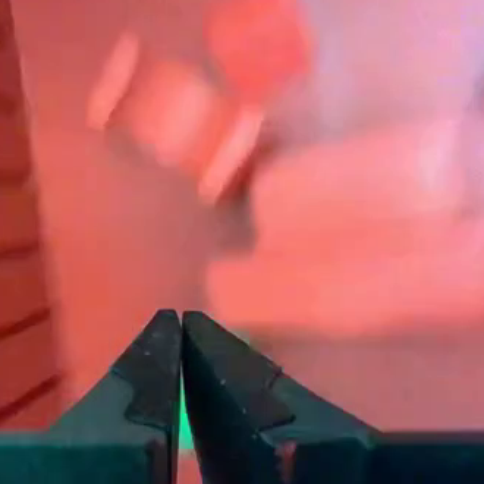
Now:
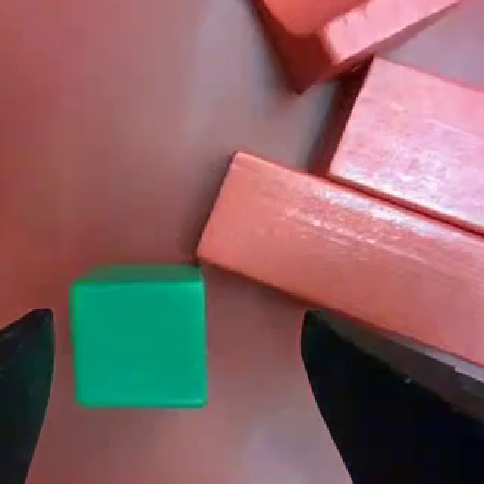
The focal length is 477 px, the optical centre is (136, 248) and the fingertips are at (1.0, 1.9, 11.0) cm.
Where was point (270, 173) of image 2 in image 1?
[232, 264]
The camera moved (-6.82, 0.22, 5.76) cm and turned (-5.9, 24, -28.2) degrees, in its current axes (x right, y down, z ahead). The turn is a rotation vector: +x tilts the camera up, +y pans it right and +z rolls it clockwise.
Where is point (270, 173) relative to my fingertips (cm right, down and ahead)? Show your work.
In image 1: (232, 264)
Lens distortion: small
With the camera's turn undone = (232, 264) rotated by (5.9, -24, 28.2) degrees = (30, 211)
Parallax in x = 30 - 270 = -240 px
Pixels from centre = 30 - 136 = -106 px
Depth = (focal length * move right - pixels from centre * move ahead) / parallax = (477 * (-6.82) - (-106) * 5.76) / (-240) = (-3253.14 - (-610.56)) / (-240) = -2642.58 / (-240) = 11.0 cm
Right of the camera = (x - centre x) * depth / focal length = (270 - 136) * 11.0 / 477 = 3.1 cm
Down from the camera = (y - centre y) * depth / focal length = (173 - 248) * 11.0 / 477 = -1.7 cm
From the fingertips = (right, down, depth) - fingertips = (3.1, -1.7, 11.0) - (1.0, 1.9, 11.0) = (2.1, -3.6, 0.0) cm
Between the fingers? no
